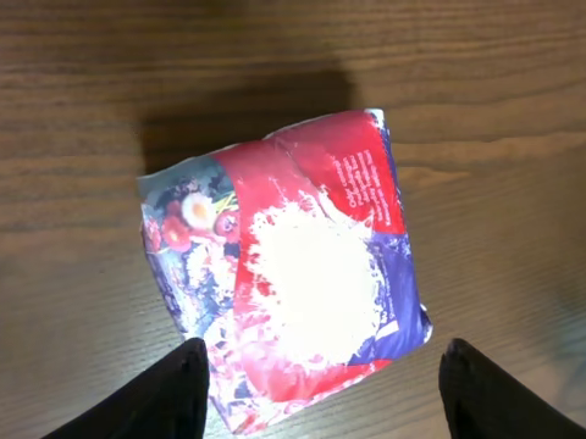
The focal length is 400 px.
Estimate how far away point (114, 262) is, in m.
0.208
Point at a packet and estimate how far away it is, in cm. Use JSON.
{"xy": [286, 257], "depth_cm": 17.4}
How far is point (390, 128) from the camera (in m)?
0.253
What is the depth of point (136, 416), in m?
0.062
